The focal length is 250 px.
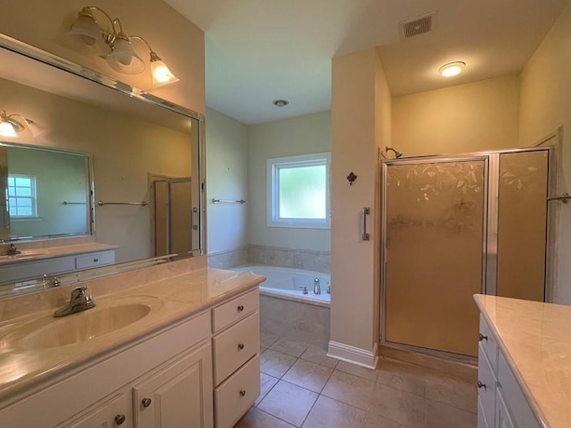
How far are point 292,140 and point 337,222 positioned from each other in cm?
176

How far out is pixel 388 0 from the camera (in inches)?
58.1

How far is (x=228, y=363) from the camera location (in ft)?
4.29

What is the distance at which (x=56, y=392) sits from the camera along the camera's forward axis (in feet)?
2.30

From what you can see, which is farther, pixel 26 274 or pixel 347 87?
pixel 347 87

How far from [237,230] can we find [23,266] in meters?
2.56

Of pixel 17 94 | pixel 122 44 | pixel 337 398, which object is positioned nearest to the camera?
pixel 17 94

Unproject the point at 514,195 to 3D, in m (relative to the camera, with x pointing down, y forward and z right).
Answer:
(-0.13, 1.85, 1.70)

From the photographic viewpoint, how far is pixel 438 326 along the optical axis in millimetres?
2060

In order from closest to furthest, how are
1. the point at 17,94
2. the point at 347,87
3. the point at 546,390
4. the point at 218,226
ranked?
the point at 546,390
the point at 17,94
the point at 347,87
the point at 218,226

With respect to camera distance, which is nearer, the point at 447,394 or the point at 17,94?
the point at 17,94

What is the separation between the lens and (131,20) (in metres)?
1.36

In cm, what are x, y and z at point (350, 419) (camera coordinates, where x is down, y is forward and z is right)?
(123, 151, 39)

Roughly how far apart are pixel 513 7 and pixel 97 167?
258 centimetres

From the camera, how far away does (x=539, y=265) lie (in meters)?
1.78

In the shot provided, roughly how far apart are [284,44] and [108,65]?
119 centimetres

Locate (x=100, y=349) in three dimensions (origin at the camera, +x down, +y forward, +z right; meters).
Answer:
(0.42, 0.78, -0.57)

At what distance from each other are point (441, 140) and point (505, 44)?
0.89 metres

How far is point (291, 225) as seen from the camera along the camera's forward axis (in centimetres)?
348

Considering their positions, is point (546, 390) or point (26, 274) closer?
point (546, 390)

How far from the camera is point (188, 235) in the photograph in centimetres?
174

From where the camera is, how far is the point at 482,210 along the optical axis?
1.93 m

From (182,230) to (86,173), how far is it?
620mm
